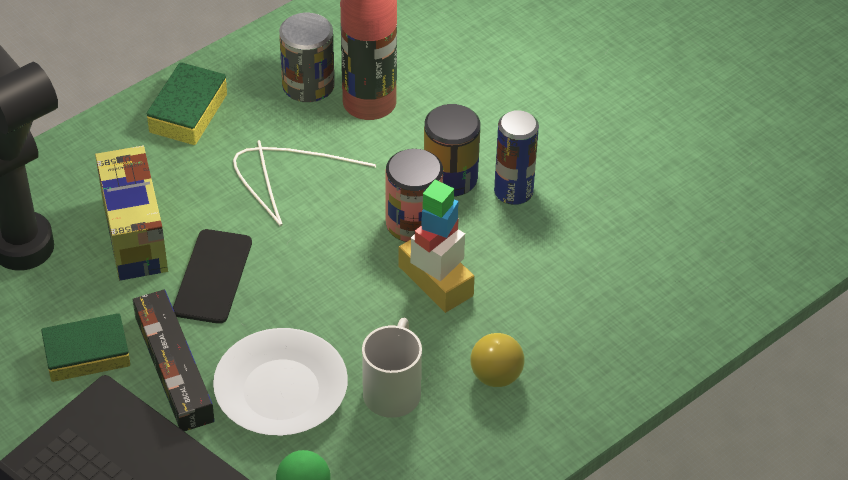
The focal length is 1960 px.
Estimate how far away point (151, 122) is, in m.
2.692
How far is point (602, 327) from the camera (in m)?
2.497
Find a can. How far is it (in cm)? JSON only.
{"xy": [409, 189], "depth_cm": 250.4}
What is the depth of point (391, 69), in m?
2.682
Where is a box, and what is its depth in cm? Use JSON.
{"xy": [173, 360], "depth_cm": 240.5}
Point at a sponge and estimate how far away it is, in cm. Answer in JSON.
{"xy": [187, 103], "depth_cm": 269.6}
